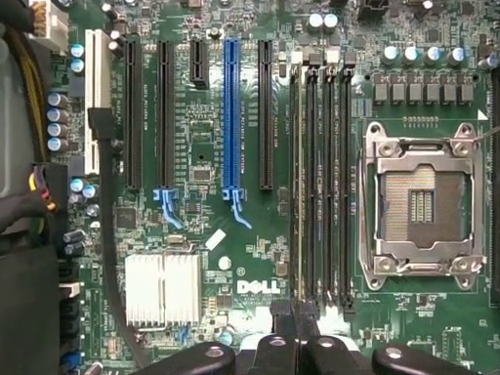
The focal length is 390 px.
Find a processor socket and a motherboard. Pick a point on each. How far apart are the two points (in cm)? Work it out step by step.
Processor socket: pixel (421, 185), depth ≈ 23.7 cm
Motherboard: pixel (234, 111), depth ≈ 23.5 cm
Offset across the image ≈ 12.3 cm
Depth offset = 23.7 - 23.5 = 0.2 cm
Straight-line distance = √(offset across the image² + depth offset²) = √(12.3² + 0.2²) = 12.3 cm
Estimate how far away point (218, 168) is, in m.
0.242
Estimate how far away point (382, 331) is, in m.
0.240
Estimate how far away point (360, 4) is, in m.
0.234
